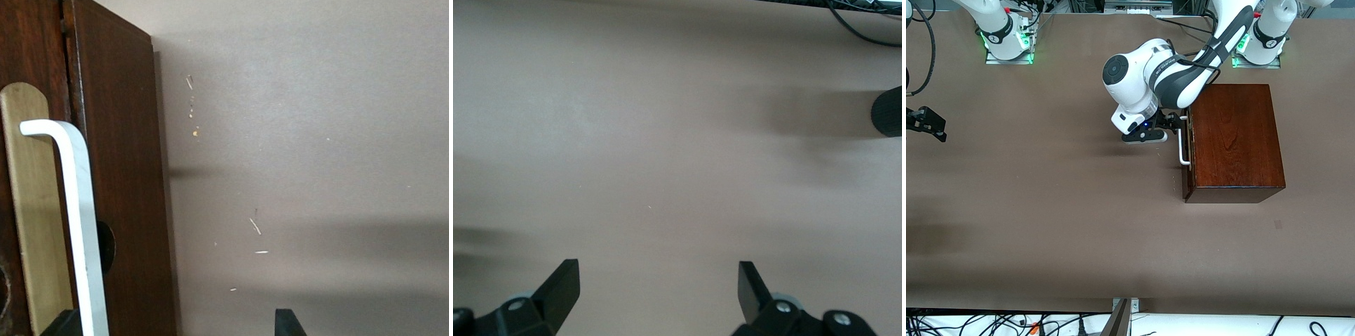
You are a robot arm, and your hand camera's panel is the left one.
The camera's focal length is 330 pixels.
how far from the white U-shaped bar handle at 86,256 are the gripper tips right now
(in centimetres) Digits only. 5.5
